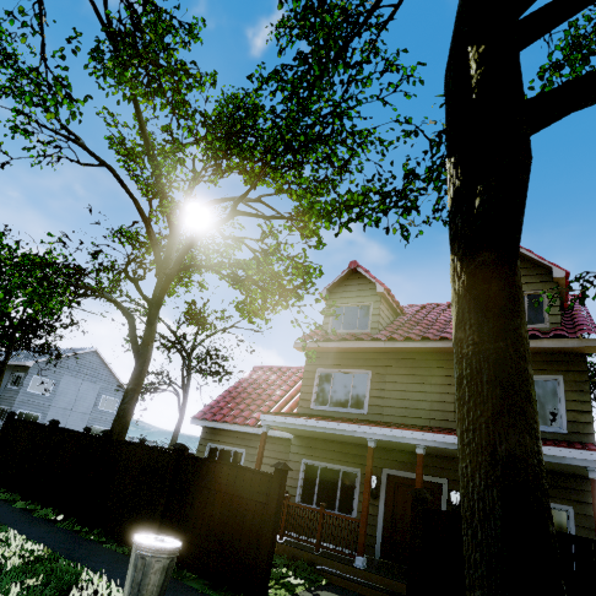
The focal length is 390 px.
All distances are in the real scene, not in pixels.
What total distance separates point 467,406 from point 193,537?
6.96 metres

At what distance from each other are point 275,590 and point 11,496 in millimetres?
8432

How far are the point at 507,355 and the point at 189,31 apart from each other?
12642mm

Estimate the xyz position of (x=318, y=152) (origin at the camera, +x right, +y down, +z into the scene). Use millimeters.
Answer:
(541, -3992, 11049)

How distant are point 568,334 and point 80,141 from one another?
1890 cm

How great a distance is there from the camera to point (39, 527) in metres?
8.40

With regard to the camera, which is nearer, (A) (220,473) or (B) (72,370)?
(A) (220,473)

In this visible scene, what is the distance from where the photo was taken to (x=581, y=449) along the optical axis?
7.58 m

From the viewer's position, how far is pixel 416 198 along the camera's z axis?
8.57m

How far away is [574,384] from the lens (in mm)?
9809

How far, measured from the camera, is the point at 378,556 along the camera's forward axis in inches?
400

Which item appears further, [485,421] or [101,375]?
[101,375]

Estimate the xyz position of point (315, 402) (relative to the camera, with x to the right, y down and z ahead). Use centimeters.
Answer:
(58, 356, 1312)

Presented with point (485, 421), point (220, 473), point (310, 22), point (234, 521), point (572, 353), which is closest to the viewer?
point (485, 421)

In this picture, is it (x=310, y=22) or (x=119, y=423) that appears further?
(x=119, y=423)

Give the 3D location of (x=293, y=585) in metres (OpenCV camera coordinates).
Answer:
(-0.09, 5.63, 7.45)

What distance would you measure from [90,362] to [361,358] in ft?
111

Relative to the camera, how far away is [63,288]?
1420 centimetres

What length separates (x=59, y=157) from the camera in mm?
15898

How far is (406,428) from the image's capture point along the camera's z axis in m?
9.31

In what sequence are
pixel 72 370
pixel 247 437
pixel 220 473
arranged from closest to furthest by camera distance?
1. pixel 220 473
2. pixel 247 437
3. pixel 72 370

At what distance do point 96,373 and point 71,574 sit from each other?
3658 centimetres

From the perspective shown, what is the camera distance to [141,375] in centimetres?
1538
